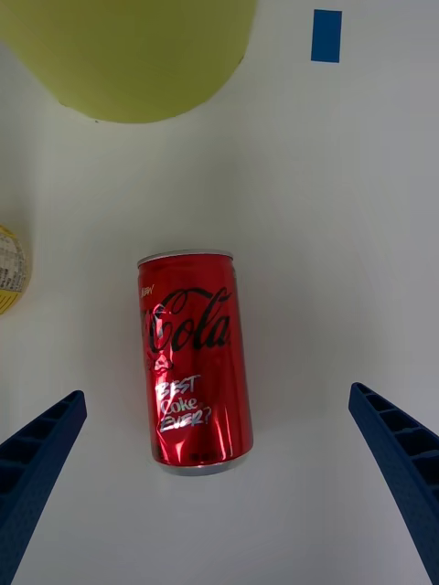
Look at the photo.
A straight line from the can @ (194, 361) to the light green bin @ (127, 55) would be 15 centimetres long.
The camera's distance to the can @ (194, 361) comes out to 16 centimetres.
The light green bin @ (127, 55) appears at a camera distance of 17 centimetres.
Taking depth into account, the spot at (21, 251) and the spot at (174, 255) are 11 centimetres apart.
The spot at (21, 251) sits 22 centimetres from the camera.
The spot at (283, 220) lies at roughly 23 centimetres from the camera.
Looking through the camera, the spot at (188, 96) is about 22 centimetres away.
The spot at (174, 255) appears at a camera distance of 17 centimetres.
